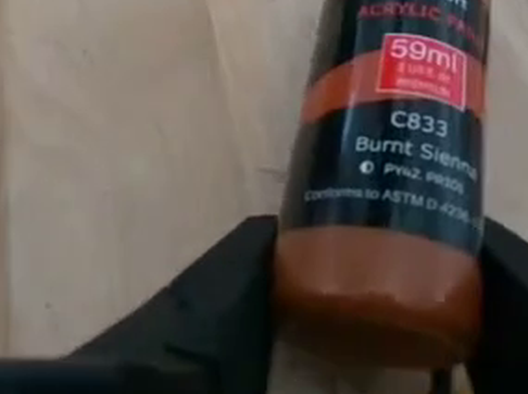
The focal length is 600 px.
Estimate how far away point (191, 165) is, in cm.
12.3
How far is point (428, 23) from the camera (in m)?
0.100
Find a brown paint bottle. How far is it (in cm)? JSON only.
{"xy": [380, 213], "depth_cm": 8.3}
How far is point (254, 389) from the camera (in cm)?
8.1
